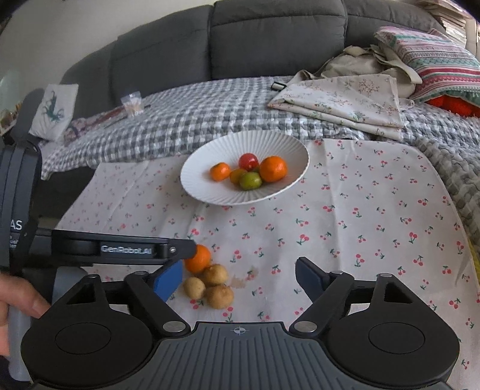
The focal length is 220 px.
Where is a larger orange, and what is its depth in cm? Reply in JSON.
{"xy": [274, 168], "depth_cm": 31.4}
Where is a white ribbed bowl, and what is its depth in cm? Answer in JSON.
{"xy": [264, 144], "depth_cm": 41.6}
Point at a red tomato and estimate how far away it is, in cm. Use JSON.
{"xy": [249, 161], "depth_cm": 36.8}
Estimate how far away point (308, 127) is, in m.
0.420
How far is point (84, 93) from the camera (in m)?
0.949
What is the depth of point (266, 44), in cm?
70.4
